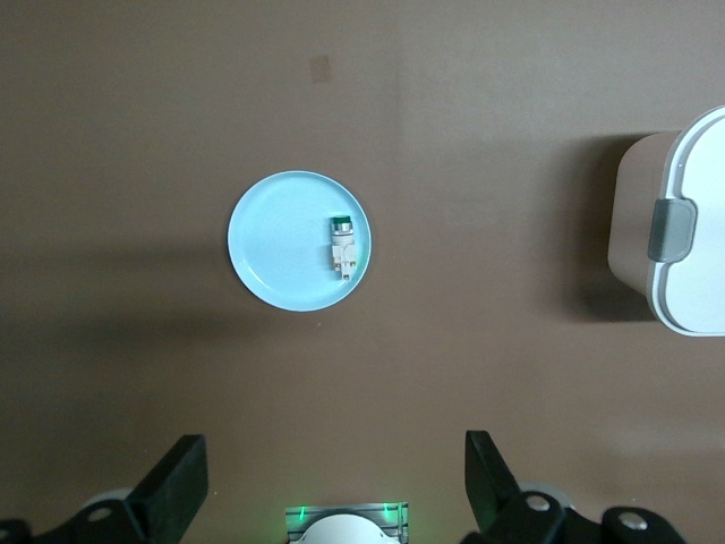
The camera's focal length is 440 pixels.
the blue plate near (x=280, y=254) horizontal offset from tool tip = 10.5 centimetres to the left
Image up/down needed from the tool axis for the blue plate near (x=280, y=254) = up
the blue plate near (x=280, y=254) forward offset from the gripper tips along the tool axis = 42.6 centimetres
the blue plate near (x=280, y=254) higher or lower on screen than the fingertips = higher
